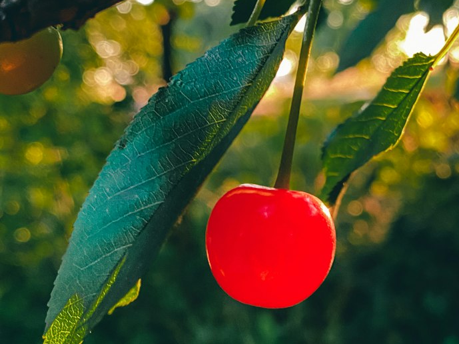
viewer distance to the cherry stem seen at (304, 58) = 12.5 centimeters.
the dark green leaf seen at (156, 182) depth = 10.6 centimeters.
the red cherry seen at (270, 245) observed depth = 12.4 centimeters.
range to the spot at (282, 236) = 12.5 centimeters.
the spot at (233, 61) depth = 11.5 centimeters.
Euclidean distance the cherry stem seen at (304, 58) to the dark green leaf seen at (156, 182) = 3.3 centimeters.
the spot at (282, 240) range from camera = 12.5 centimeters.
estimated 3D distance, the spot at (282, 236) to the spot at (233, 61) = 2.9 centimeters.
